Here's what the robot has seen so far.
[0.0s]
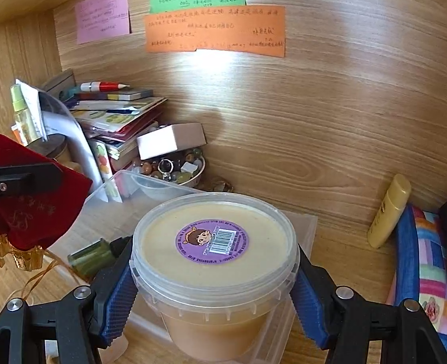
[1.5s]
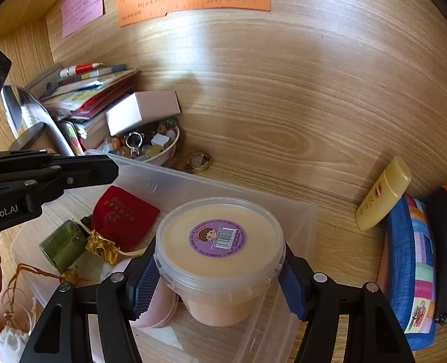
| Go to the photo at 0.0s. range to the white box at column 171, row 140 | 314 mm. |
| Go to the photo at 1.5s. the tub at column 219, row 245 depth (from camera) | 91 mm. |
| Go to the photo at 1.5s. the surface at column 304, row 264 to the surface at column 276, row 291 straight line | 97 mm. |
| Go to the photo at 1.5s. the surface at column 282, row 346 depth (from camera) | 70 mm. |
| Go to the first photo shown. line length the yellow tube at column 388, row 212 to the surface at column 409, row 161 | 75 mm. |
